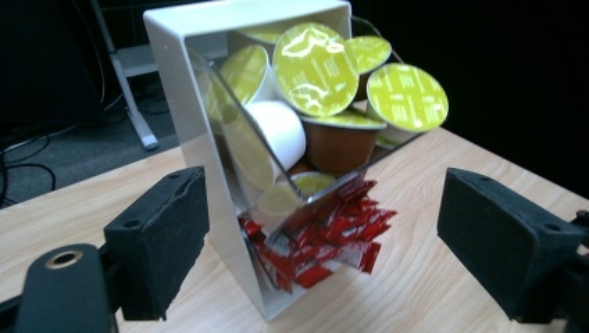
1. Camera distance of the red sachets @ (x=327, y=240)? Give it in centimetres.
I'd estimate 24.8cm.
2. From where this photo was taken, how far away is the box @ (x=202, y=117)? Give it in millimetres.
The depth is 191mm.
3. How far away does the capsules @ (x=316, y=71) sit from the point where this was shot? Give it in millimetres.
Somewhere near 170mm.
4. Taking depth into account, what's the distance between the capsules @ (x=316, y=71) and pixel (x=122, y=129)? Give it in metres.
1.770m
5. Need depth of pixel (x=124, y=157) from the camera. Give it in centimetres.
I'd say 146.6cm.
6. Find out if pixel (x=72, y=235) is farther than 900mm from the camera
no
